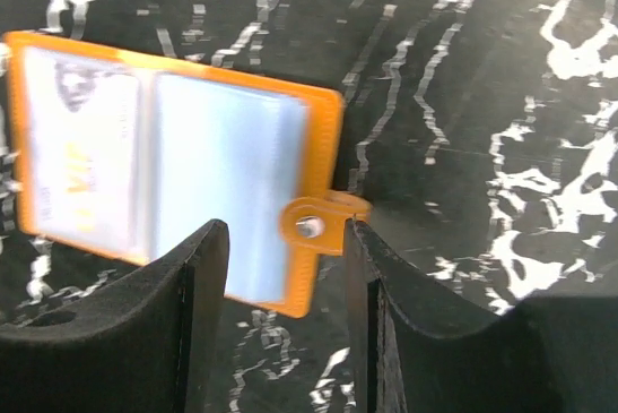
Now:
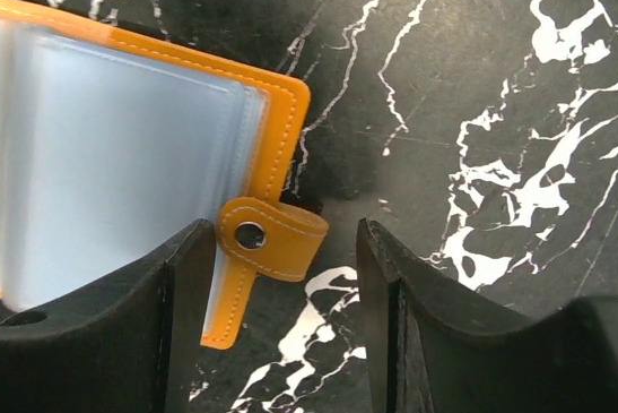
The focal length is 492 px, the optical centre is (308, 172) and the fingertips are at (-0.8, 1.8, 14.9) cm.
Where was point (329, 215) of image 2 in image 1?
[384, 215]
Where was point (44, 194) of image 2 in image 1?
[167, 185]
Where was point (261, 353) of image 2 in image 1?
[339, 337]
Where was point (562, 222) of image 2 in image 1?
[612, 229]
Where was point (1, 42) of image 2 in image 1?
[146, 83]
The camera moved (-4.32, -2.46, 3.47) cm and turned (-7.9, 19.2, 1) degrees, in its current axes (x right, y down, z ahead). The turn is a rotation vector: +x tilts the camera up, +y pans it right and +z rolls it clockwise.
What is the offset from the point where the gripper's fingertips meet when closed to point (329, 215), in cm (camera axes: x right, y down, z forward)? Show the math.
Same point in image 1: (384, 215)
Lens distortion: small
Corrected for the turn = (384, 215) rotated by (7.9, -19.2, -1) degrees = (217, 147)
Disparity in x = 217 - 329 = -112 px
Pixels from centre = 217 - 308 = -91 px
Depth = (focal length · move right - pixels from centre · move ahead) / disparity = (492 · (-4.32) - (-91) · 3.47) / (-112) = (-2125.44 - (-315.77)) / (-112) = -1809.67 / (-112) = 16.2 cm
Right of the camera = (x - centre x) · depth / focal length = (329 - 308) · 16.2 / 492 = 0.7 cm
Down from the camera = (y - centre y) · depth / focal length = (215 - 172) · 16.2 / 492 = 1.4 cm
From the fingertips = (right, down, depth) - fingertips = (0.7, 1.4, 16.2) - (-0.8, 1.8, 14.9) = (1.5, -0.4, 1.3) cm
Between the fingers? maybe
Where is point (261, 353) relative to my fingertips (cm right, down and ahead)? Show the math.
Same point in image 1: (339, 337)
Lens distortion: small
Corrected for the turn = (339, 337) rotated by (7.9, -19.2, -1) degrees = (175, 269)
Disparity in x = 175 - 261 = -86 px
Pixels from centre = 175 - 308 = -133 px
Depth = (focal length · move right - pixels from centre · move ahead) / disparity = (492 · (-4.32) - (-133) · 3.47) / (-86) = (-2125.44 - (-461.51)) / (-86) = -1663.93 / (-86) = 19.3 cm
Right of the camera = (x - centre x) · depth / focal length = (261 - 308) · 19.3 / 492 = -1.8 cm
Down from the camera = (y - centre y) · depth / focal length = (353 - 172) · 19.3 / 492 = 7.1 cm
From the fingertips = (right, down, depth) - fingertips = (-1.8, 7.1, 19.3) - (-0.8, 1.8, 14.9) = (-1.0, 5.3, 4.4) cm
Between the fingers? no
